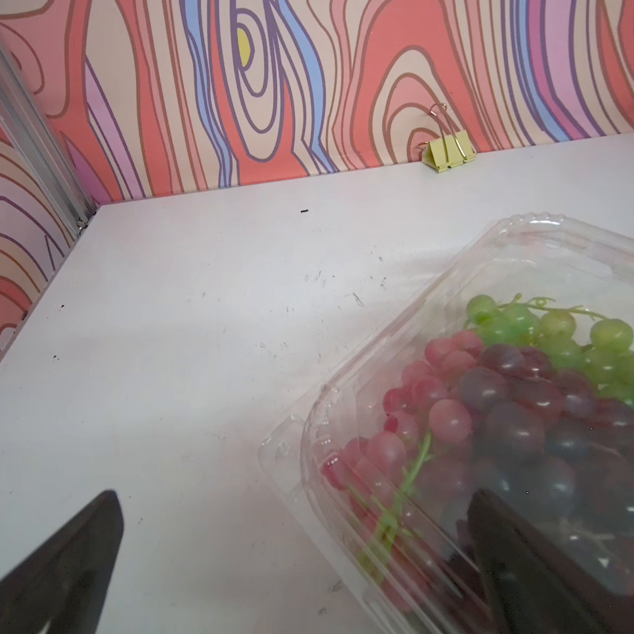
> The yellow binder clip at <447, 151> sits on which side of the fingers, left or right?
right
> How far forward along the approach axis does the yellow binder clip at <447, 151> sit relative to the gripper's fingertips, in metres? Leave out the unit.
0.376
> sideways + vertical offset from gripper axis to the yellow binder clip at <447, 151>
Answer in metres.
right by 0.174 and up by 0.057
